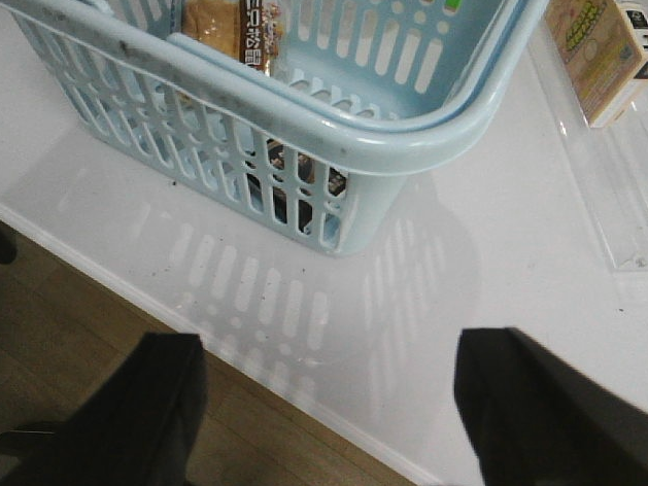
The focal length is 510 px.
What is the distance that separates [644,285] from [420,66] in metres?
0.244

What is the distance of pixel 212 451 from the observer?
1.029 metres

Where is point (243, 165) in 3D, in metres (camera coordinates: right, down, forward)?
(-0.050, -0.048, 0.311)

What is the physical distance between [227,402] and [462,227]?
2.675 ft

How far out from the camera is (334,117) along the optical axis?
0.210m

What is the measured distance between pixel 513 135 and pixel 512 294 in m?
0.156

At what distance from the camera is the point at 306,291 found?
37.1 cm

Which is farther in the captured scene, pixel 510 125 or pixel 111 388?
pixel 510 125

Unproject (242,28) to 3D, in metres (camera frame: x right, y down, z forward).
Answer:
(-0.062, -0.164, 0.386)

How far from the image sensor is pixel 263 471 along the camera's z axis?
1.023 m

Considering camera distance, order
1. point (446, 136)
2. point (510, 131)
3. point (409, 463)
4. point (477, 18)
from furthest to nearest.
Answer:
point (510, 131) > point (477, 18) > point (409, 463) > point (446, 136)

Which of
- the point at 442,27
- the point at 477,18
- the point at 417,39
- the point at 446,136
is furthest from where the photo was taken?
the point at 417,39

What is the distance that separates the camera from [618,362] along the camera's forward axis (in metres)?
0.367

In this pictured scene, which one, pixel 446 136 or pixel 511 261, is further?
pixel 511 261

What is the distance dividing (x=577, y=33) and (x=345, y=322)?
34.5cm

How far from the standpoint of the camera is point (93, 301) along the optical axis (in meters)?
1.177

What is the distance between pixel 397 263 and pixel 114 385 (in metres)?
0.313

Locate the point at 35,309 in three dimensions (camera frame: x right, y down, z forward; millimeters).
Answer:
(-652, 150, 1156)

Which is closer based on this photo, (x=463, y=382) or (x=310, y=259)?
(x=463, y=382)

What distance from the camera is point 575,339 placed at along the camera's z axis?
37.3 cm

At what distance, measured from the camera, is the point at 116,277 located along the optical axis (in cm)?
36.3

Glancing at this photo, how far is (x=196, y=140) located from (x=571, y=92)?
36.4 centimetres

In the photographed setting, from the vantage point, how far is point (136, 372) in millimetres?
93
